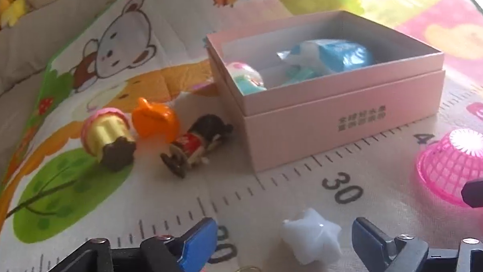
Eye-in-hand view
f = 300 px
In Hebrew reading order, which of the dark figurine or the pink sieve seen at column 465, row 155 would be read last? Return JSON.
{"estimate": "the dark figurine"}
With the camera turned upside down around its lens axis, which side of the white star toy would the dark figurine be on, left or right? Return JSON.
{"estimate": "right"}
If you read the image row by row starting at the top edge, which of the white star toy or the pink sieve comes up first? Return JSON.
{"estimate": "the pink sieve"}
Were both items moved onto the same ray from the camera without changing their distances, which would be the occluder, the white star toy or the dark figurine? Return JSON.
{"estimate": "the white star toy"}
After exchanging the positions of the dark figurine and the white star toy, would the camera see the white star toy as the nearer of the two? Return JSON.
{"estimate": "no"}
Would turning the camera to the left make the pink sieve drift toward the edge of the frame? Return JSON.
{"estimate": "yes"}
